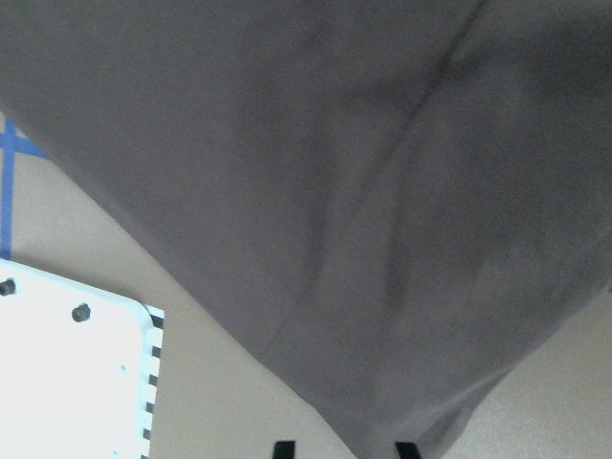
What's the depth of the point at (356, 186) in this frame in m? 0.225 m
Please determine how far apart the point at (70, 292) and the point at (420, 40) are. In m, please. 0.244 m
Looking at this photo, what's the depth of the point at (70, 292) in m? 0.272 m
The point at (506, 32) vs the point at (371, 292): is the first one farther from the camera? no
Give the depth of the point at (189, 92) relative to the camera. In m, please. 0.235 m
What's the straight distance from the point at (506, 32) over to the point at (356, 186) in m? 0.096 m
